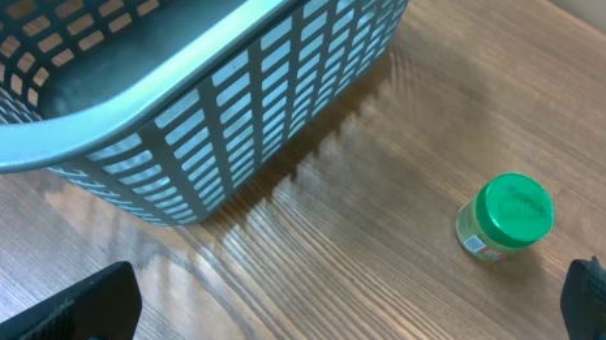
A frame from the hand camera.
Q: Which way should the end effector shift to line up with the jar, left or right? Reply in plain English.
A: Right, as far as I can tell.
Q: Forward gap along the approach axis between gripper tips and the jar? Reply in plain English.
A: Approx. 23.4 cm.
